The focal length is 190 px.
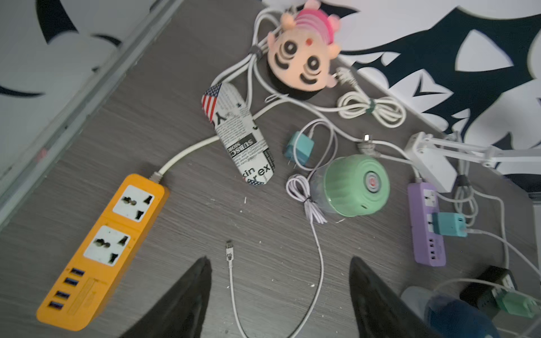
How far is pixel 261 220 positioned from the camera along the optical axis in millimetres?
312

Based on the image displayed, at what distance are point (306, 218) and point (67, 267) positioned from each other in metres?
0.31

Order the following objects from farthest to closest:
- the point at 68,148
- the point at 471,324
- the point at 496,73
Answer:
the point at 496,73 > the point at 471,324 > the point at 68,148

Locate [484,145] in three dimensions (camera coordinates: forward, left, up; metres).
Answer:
(0.564, -0.624, 0.049)

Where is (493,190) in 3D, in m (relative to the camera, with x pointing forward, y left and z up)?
(0.554, -0.641, -0.076)

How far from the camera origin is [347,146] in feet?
1.32

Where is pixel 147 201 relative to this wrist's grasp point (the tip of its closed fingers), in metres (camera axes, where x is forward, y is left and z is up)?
(0.142, 0.160, 0.005)

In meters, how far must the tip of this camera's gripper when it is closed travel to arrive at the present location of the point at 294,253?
0.24

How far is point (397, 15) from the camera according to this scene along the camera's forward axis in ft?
1.23

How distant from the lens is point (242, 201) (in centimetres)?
30.7

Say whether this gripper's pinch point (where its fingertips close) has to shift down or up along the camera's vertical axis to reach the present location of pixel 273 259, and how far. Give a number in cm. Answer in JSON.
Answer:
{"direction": "down", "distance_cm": 9.6}

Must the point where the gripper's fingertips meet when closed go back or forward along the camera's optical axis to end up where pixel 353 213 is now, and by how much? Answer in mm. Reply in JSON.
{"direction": "forward", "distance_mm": 177}

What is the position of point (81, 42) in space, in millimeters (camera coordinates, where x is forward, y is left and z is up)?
(271, 278, 162)

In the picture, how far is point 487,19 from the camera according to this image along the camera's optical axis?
1.107 feet

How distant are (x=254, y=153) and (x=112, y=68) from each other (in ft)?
0.81

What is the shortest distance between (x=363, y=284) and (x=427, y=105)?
611 millimetres

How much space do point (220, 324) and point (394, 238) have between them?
1.162ft

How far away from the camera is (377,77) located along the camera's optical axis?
488 millimetres

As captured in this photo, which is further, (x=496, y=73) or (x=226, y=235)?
(x=496, y=73)

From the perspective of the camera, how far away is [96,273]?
20.3 centimetres

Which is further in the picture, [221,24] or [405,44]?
[405,44]

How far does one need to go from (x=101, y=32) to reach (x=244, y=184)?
1.016ft

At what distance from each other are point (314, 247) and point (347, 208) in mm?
106

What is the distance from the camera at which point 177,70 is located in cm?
31.3

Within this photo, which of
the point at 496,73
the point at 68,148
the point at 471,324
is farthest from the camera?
the point at 496,73

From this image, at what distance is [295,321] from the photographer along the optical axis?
295 mm
